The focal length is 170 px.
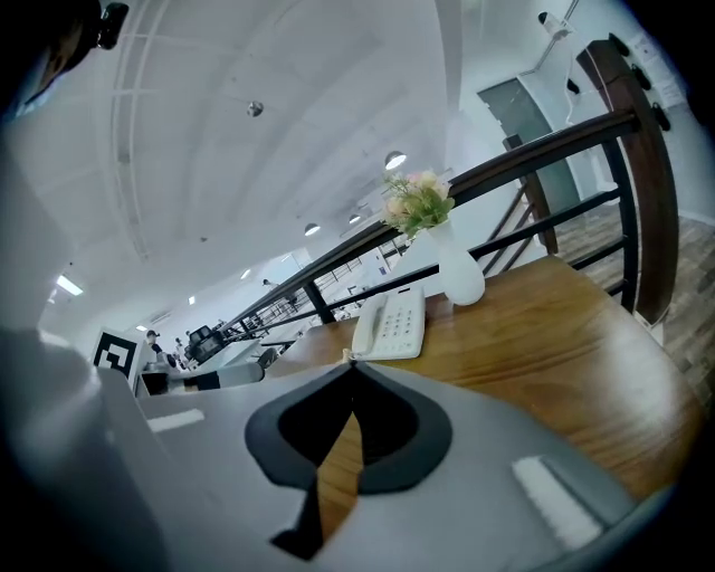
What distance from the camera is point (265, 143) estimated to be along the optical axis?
2625 mm

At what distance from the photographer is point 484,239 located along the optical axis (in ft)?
5.246

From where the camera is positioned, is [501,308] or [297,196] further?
[297,196]

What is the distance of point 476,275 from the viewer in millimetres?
354

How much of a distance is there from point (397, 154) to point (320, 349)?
395.0 cm

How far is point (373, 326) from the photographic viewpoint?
0.426 meters

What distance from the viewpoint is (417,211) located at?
0.317m

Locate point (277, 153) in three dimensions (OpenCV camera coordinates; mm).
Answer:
(-1717, -2845, 2993)

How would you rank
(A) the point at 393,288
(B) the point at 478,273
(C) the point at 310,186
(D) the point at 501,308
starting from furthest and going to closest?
(C) the point at 310,186 → (A) the point at 393,288 → (B) the point at 478,273 → (D) the point at 501,308

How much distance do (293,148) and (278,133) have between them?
50.6cm

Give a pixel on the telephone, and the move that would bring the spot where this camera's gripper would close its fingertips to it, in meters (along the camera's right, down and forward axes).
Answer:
[390, 325], offset (0.090, 0.050, 0.289)

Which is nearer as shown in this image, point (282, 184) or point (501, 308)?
point (501, 308)

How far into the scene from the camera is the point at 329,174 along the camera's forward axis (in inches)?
162.94

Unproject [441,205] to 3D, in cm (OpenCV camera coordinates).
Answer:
(17.4, -15.8, 30.3)

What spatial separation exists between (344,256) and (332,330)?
0.326 m

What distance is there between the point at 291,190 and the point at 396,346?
506.1 centimetres

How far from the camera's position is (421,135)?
3.264 metres

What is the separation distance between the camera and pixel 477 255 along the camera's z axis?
48.8cm
